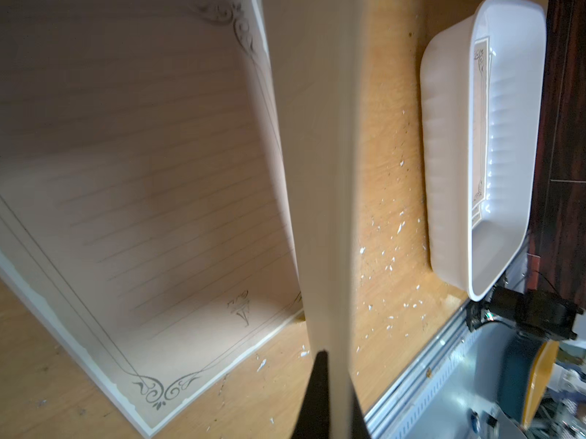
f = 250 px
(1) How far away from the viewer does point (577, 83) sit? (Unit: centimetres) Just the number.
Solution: 48.2
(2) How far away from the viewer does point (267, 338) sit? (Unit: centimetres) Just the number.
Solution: 23.2
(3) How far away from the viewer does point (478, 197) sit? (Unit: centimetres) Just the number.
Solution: 42.6
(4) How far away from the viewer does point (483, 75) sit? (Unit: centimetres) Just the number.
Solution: 36.1
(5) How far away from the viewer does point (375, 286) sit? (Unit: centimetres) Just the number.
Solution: 30.9
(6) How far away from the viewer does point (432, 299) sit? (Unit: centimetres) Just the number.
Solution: 39.6
